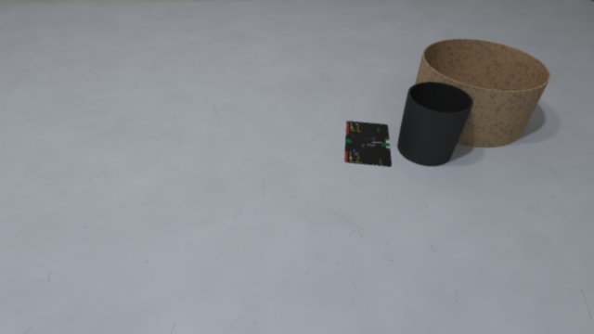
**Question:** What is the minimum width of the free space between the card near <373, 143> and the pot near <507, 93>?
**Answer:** Approx. 4 centimeters.

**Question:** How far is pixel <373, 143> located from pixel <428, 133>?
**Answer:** Approx. 8 centimeters.

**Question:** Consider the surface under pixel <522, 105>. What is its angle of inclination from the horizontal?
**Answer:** Approx. 90 degrees.

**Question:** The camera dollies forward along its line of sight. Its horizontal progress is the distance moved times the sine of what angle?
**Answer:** Approx. 49 degrees.

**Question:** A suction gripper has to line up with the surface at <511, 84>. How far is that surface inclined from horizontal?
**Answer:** Approx. 90 degrees.

